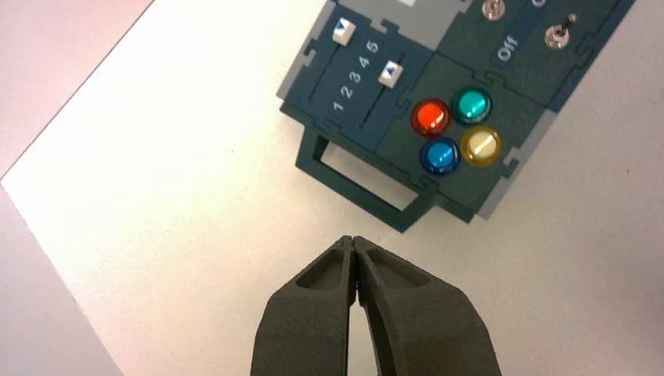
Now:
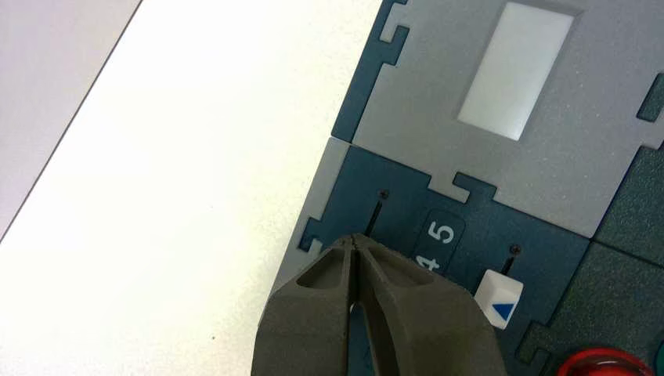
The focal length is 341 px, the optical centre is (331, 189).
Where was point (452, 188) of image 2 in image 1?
[380, 26]
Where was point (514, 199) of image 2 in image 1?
[406, 31]
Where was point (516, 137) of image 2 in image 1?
[410, 4]
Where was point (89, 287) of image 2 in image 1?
[147, 117]
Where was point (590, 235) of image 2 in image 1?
[434, 49]
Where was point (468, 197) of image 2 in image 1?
[386, 31]
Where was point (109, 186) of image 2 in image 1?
[172, 49]
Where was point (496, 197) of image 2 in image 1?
[398, 31]
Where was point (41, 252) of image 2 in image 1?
[113, 93]
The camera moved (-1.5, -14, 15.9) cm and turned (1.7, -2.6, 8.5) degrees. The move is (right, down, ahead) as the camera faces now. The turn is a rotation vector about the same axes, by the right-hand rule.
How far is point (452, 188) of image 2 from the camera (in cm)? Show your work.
Same point in image 1: (380, 26)
Lens distortion: small
With the camera's turn undone = (380, 26) rotated by (-1.7, 2.6, -8.5) degrees = (371, 31)
Disparity in y = 31 - 188 = -157 px
Pixels from centre = 31 - 189 = -158 px
Depth = (focal length * move down - pixels from centre * move ahead) / disparity = (341 * (-14) - (-158) * 15.9) / (-157) = (-4774 - (-2512.2)) / (-157) = -2261.8 / (-157) = 14.4 cm
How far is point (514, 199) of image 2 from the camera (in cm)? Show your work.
Same point in image 1: (406, 31)
Lens distortion: small
With the camera's turn undone = (406, 31) rotated by (-1.7, 2.6, -8.5) degrees = (398, 31)
Disparity in y = 31 - 199 = -168 px
Pixels from centre = 31 - 189 = -158 px
Depth = (focal length * move down - pixels from centre * move ahead) / disparity = (341 * (-14) - (-158) * 15.9) / (-168) = (-4774 - (-2512.2)) / (-168) = -2261.8 / (-168) = 13.5 cm
